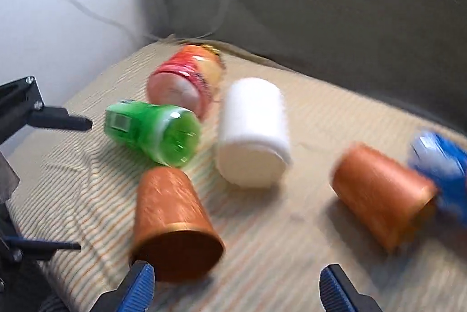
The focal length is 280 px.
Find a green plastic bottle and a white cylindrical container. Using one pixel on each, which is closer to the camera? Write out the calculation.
Green plastic bottle: at (154, 133), depth ≈ 26.5 cm
White cylindrical container: at (254, 137), depth ≈ 22.4 cm
Comparison: 22.4 < 26.5
Answer: white cylindrical container
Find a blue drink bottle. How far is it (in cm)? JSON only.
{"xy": [464, 180], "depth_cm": 17.5}
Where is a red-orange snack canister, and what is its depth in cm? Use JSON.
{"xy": [188, 83], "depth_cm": 30.0}
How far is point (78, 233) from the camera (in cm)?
26.9
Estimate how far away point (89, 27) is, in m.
0.47
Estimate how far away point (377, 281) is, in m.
0.20
